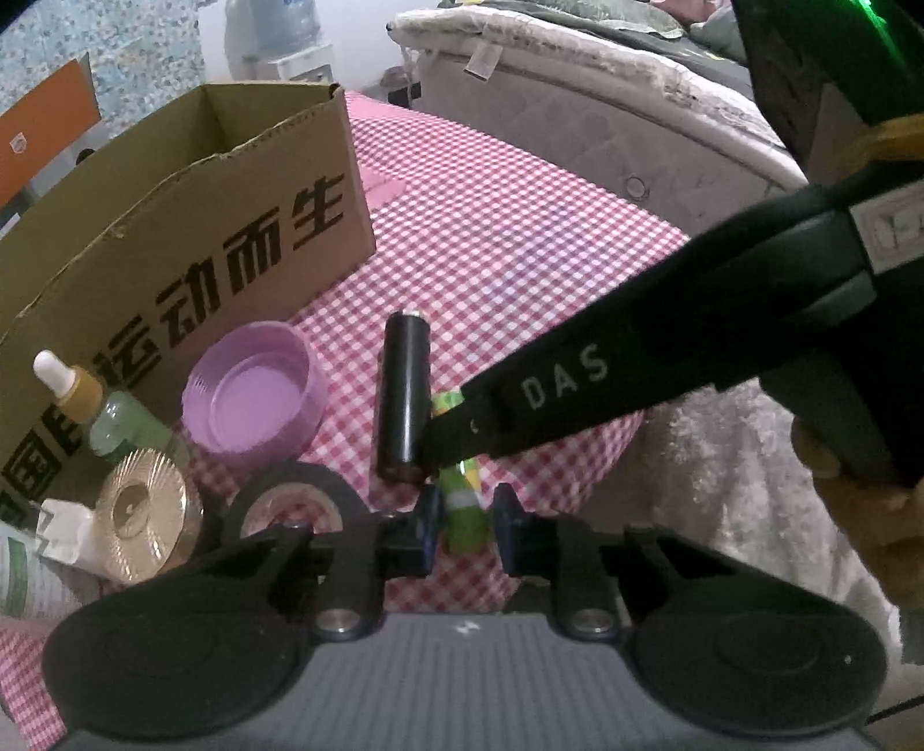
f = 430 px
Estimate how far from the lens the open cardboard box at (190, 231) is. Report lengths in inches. Maybe 6 inches.
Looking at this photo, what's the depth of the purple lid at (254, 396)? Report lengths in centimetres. Its depth is about 20 centimetres.
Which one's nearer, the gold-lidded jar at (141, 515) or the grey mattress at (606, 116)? I'd say the gold-lidded jar.
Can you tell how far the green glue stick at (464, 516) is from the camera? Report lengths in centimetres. Its depth is about 15 centimetres.
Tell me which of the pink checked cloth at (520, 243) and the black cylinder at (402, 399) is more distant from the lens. I think the pink checked cloth.
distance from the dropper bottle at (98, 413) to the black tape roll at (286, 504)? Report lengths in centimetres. The distance is about 9 centimetres.
